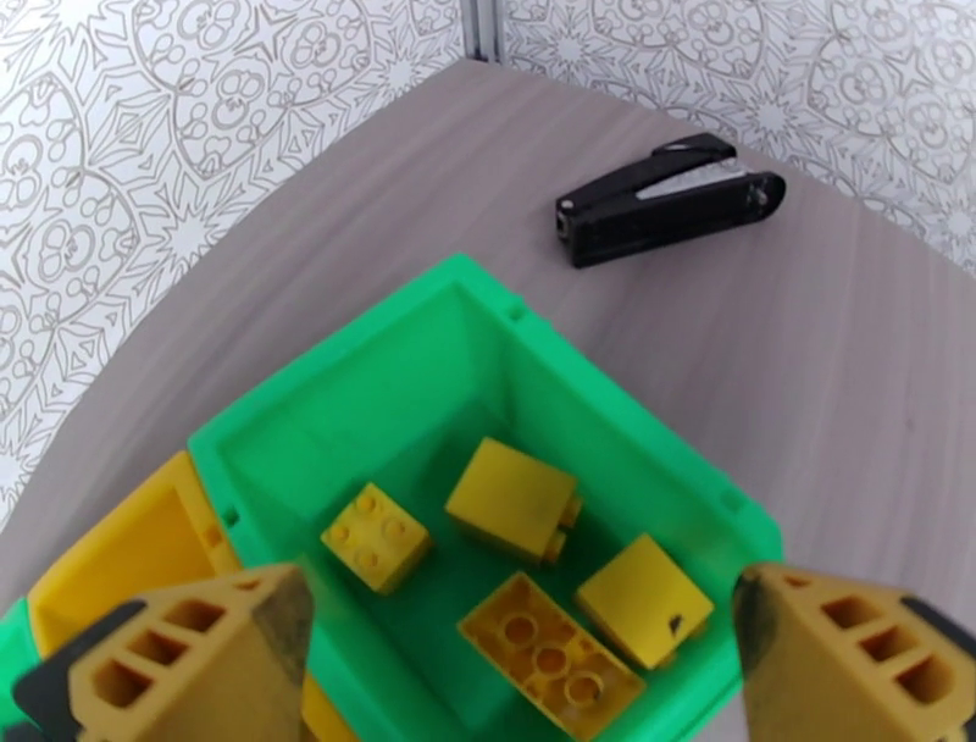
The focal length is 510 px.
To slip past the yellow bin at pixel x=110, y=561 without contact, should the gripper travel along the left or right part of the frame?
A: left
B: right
B
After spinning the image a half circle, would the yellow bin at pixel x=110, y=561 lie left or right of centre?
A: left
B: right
B
